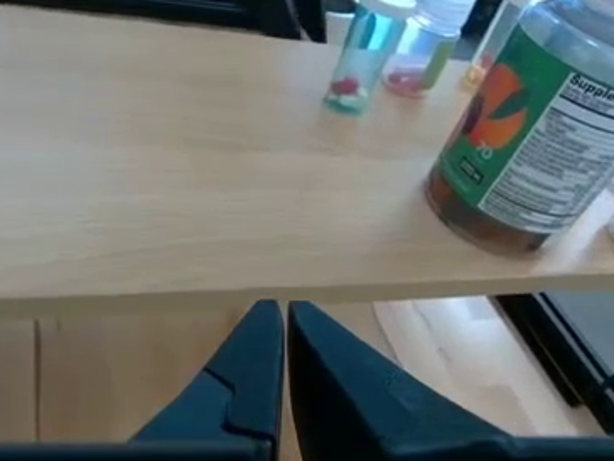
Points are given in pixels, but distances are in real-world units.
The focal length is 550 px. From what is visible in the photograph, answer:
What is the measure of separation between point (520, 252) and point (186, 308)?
0.149m

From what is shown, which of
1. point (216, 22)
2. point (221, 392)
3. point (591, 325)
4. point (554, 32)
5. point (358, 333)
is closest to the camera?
point (221, 392)

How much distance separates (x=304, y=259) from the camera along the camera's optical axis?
209 mm

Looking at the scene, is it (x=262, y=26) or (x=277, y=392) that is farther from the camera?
(x=262, y=26)

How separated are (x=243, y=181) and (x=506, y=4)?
0.216 metres

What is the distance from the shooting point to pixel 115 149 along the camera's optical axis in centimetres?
22.2

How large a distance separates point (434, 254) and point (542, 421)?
213mm

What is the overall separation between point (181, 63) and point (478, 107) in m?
0.153

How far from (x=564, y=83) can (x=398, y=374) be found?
0.545ft

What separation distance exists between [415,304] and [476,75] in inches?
6.61

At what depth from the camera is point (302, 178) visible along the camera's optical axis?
0.810 feet

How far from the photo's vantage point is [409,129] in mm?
308

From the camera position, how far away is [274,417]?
0.204 ft

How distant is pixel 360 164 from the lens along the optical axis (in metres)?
0.269

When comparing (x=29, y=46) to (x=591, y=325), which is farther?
(x=591, y=325)

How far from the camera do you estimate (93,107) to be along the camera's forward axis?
23.8 cm

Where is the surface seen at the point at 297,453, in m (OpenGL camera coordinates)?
(-0.006, -0.125, -0.306)

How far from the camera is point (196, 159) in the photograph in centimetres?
23.3

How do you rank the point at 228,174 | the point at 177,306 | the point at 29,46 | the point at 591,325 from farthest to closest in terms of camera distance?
the point at 591,325, the point at 29,46, the point at 228,174, the point at 177,306

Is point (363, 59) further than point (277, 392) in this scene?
Yes

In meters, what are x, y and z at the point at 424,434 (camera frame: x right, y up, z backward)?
(0.012, -0.022, -0.060)

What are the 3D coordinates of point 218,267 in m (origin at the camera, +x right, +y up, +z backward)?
(-0.032, -0.013, -0.193)

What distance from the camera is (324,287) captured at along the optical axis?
0.204 m
